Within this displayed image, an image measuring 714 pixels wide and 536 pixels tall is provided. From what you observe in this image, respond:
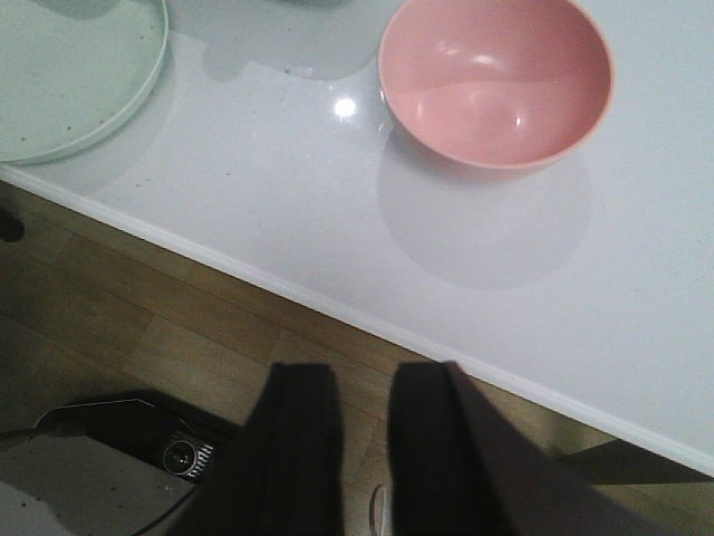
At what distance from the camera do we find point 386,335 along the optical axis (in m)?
0.325

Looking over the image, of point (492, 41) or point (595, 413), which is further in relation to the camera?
point (492, 41)

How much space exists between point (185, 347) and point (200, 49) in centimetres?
85.7

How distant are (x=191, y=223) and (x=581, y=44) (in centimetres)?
26.6

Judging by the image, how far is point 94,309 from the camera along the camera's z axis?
3.835ft

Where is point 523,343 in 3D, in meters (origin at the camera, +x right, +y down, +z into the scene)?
(0.100, 0.052, 0.322)

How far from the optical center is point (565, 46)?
13.89 inches

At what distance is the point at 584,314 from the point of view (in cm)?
32.8

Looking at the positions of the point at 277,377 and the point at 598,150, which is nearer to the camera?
the point at 277,377

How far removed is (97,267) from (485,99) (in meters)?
1.058

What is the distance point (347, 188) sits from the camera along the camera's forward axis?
1.167 ft

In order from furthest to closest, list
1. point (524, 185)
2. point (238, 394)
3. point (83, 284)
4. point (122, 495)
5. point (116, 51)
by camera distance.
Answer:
point (83, 284)
point (238, 394)
point (122, 495)
point (116, 51)
point (524, 185)

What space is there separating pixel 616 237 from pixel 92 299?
43.50 inches

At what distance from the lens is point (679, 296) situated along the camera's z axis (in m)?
0.332

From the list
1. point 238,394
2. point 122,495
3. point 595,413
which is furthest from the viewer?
point 238,394

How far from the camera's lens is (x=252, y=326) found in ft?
3.774

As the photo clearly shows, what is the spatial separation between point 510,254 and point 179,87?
247 millimetres

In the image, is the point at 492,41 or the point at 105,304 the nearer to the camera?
the point at 492,41

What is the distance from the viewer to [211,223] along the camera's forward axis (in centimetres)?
34.5

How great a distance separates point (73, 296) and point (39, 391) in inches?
7.85

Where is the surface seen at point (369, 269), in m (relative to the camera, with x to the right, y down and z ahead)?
(0.010, 0.009, 0.337)

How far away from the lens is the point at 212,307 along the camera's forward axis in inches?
45.85

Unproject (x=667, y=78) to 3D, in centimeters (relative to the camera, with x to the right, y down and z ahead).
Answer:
(21.8, -12.2, 38.5)
